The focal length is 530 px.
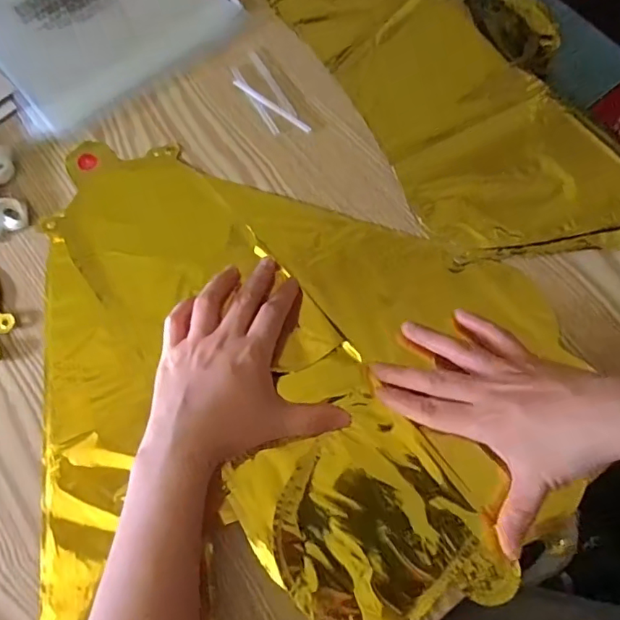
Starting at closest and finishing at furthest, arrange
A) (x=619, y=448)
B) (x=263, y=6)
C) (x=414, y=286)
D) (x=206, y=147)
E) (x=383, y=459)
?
(x=619, y=448) → (x=383, y=459) → (x=414, y=286) → (x=206, y=147) → (x=263, y=6)

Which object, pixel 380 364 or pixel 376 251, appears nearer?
pixel 380 364

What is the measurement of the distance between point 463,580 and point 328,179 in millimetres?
302

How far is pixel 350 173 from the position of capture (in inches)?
17.04

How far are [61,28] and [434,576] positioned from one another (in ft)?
1.793

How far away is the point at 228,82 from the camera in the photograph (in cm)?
46.5

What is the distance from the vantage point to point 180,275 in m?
0.408

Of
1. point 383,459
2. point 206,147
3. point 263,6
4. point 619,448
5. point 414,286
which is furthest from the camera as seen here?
point 263,6

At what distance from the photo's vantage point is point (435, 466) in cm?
35.3

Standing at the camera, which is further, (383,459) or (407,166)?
(407,166)

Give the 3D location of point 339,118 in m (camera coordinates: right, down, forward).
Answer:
(0.025, -0.161, 0.450)

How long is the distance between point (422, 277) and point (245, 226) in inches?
5.53

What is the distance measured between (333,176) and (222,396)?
204mm

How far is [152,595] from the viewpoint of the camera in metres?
0.286

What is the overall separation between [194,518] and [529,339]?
0.838 feet

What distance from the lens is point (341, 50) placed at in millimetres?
473

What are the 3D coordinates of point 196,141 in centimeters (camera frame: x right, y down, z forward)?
(-9.5, -14.1, 44.8)

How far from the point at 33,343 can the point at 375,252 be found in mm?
262

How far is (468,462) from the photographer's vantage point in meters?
0.350

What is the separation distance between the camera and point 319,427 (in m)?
0.352

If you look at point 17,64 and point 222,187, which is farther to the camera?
point 17,64

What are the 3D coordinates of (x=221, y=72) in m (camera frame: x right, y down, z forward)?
(-0.078, -0.208, 0.469)

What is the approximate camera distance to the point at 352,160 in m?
0.437
